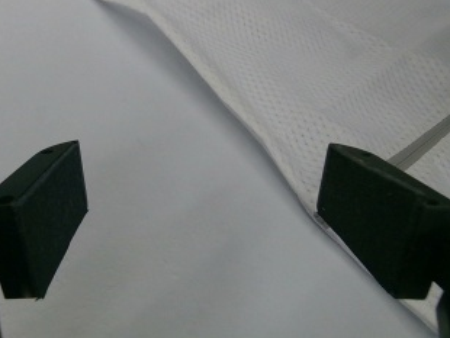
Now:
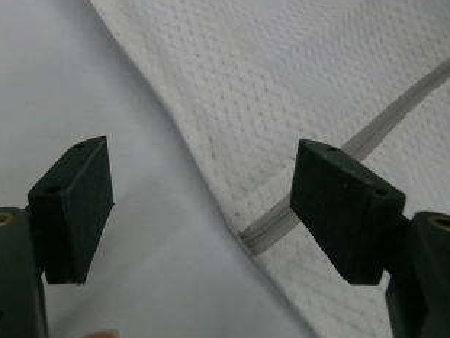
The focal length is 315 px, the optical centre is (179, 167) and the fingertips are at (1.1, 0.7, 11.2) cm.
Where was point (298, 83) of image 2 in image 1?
[347, 121]
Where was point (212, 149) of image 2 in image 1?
[290, 163]
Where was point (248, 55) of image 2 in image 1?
[309, 105]
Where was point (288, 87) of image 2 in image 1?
[339, 124]
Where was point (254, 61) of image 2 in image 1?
[314, 109]
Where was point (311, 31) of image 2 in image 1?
[353, 87]
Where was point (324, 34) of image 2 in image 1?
[363, 88]
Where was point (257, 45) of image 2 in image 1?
[314, 99]
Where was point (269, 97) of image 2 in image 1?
[326, 131]
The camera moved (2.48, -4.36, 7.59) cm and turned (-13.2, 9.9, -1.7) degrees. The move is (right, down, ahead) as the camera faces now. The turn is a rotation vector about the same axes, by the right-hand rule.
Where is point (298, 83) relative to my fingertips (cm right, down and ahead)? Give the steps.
In image 1: (347, 121)
Lens distortion: small
With the camera's turn undone = (347, 121) rotated by (13.2, -9.9, 1.7) degrees = (292, 54)
Parallax in y = 54 - 83 = -29 px
Pixels from centre = 54 - 167 = -113 px
Depth = (focal length * move down - pixels from centre * move ahead) / parallax = (315 * (-4.36) - (-113) * 7.59) / (-29) = (-1373.4 - (-857.67)) / (-29) = -515.73 / (-29) = 17.8 cm
Right of the camera = (x - centre x) * depth / focal length = (298 - 179) * 17.8 / 315 = 6.7 cm
Down from the camera = (y - centre y) * depth / focal length = (83 - 167) * 17.8 / 315 = -4.7 cm
Offset = (right, down, depth) - fingertips = (6.7, -4.7, 17.8) - (1.1, 0.7, 11.2) = (5.6, -5.4, 6.6) cm
Between the fingers? no
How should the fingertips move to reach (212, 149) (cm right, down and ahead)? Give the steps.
In image 1: (290, 163)
Lens distortion: small
With the camera's turn undone = (290, 163) rotated by (13.2, -9.9, 1.7) degrees = (235, 93)
Parallax in y = 93 - 149 = -56 px
Pixels from centre = 93 - 167 = -74 px
Depth = (focal length * move down - pixels from centre * move ahead) / parallax = (315 * (-4.36) - (-74) * 7.59) / (-56) = (-1373.4 - (-561.66)) / (-56) = -811.74 / (-56) = 14.5 cm
Right of the camera = (x - centre x) * depth / focal length = (212 - 179) * 14.5 / 315 = 1.5 cm
Down from the camera = (y - centre y) * depth / focal length = (149 - 167) * 14.5 / 315 = -0.8 cm
Offset = (right, down, depth) - fingertips = (1.5, -0.8, 14.5) - (1.1, 0.7, 11.2) = (0.4, -1.5, 3.3) cm
Between the fingers? no
